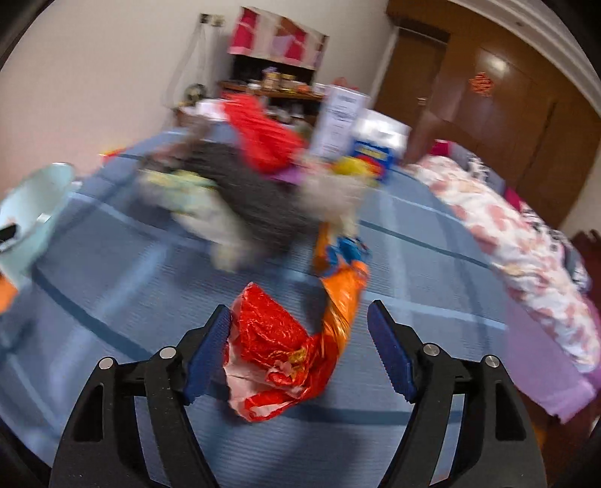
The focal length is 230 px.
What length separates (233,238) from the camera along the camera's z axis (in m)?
0.14

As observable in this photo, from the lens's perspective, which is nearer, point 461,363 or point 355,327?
point 461,363

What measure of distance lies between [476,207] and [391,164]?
1.693 feet

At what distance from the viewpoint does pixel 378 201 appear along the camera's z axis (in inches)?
12.21

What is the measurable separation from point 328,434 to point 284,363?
53 millimetres

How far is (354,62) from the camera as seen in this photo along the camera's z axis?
7.408ft

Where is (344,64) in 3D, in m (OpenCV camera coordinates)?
(0.572, -2.219, 2.152)

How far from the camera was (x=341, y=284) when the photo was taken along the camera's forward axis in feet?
0.43

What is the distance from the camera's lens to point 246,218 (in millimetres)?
139

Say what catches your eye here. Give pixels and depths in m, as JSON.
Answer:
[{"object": "red foil wrapper", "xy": [272, 351], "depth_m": 0.102}, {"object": "orange wrapper", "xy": [344, 297], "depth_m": 0.126}, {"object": "blue checked bedspread", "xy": [413, 263], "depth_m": 0.228}]

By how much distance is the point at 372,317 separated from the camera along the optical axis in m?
0.10

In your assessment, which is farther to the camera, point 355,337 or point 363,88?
point 363,88

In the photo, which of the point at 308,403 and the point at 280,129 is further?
the point at 280,129

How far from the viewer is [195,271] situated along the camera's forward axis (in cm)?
16.2

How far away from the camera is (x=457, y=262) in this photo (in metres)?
0.24

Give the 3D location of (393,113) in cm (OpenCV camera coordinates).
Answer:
(158.0, -218.5, 311.6)

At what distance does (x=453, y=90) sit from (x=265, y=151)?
336.6 centimetres

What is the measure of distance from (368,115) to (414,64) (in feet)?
12.58
